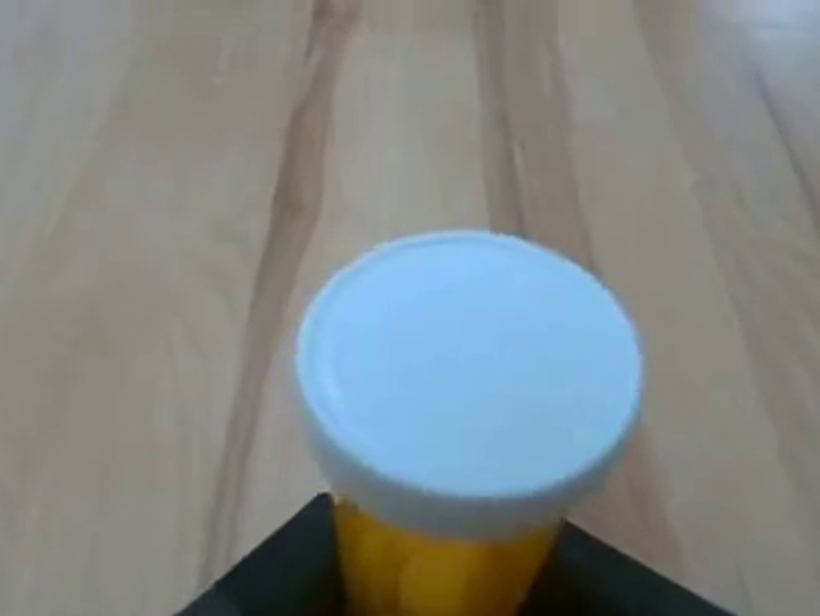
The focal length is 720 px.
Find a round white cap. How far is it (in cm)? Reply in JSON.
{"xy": [468, 362], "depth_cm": 5.5}
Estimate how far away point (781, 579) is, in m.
0.101
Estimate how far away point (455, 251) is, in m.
0.061
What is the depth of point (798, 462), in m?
0.111
